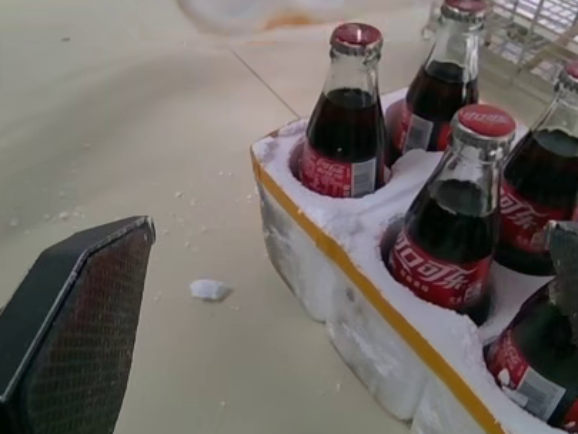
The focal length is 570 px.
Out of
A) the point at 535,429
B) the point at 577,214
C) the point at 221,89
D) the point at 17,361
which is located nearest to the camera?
the point at 17,361

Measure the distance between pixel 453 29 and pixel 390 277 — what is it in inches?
6.11

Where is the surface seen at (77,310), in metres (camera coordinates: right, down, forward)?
(-0.026, 0.012, 0.069)

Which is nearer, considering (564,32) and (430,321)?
(430,321)

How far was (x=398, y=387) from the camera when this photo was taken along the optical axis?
30.7cm

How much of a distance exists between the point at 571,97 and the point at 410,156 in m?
0.109

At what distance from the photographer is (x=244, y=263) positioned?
418mm

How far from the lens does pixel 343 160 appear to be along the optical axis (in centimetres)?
32.2

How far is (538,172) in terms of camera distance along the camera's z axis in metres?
0.295

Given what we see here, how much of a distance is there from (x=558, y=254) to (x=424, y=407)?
0.207m

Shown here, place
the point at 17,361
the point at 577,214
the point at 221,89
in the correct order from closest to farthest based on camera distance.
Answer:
the point at 17,361, the point at 577,214, the point at 221,89

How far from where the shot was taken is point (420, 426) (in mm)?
297

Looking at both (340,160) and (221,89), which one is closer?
(340,160)

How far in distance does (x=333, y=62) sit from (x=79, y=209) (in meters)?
0.256

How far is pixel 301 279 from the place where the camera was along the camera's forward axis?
368 mm

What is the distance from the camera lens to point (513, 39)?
62.5 cm

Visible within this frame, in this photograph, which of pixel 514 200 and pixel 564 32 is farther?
pixel 564 32

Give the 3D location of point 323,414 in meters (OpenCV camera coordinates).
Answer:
(0.020, 0.116, 0.334)

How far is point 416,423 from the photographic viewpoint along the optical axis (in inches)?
11.82

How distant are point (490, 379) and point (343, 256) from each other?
91 millimetres

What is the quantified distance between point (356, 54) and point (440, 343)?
148 millimetres

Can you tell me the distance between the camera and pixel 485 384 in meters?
0.247

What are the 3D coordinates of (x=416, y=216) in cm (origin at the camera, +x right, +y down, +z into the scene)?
(6.2, 0.0, 27.7)
